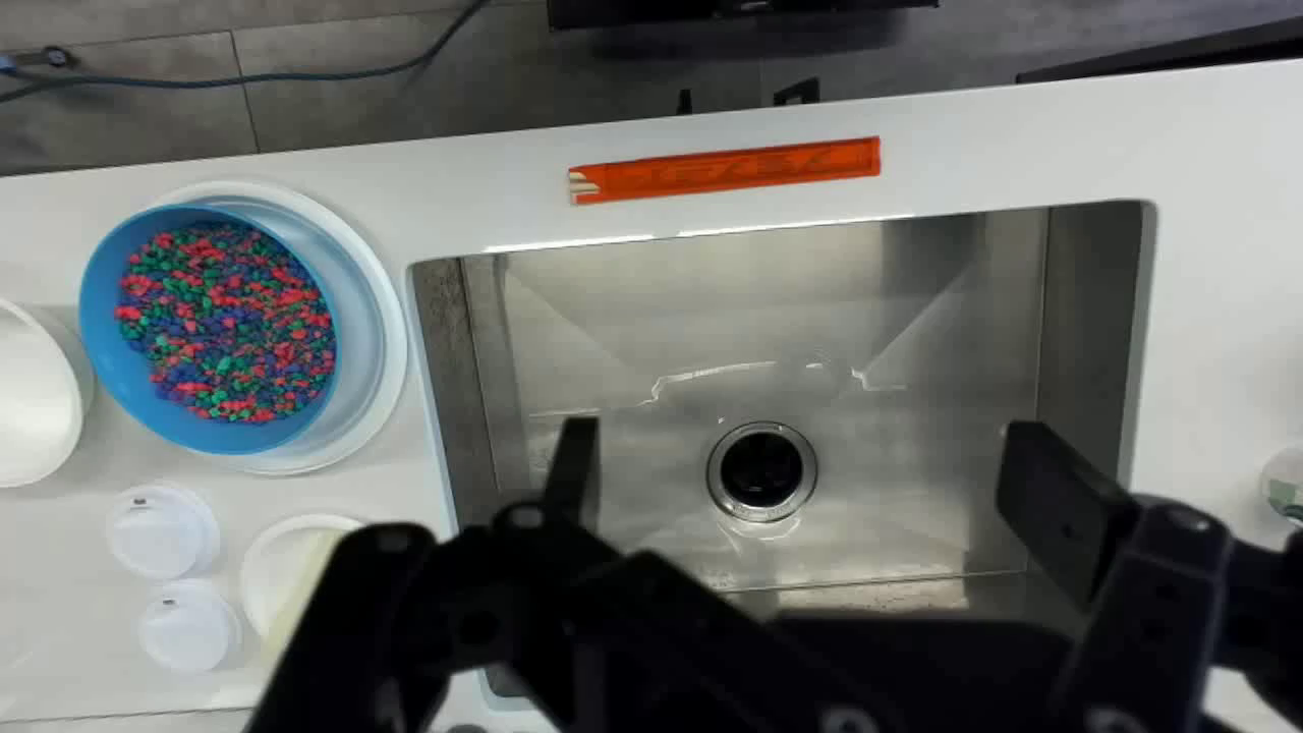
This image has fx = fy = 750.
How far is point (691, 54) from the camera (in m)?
1.362
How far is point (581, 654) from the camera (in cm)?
9.7
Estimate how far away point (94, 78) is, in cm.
141.0
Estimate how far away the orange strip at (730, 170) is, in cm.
52.6
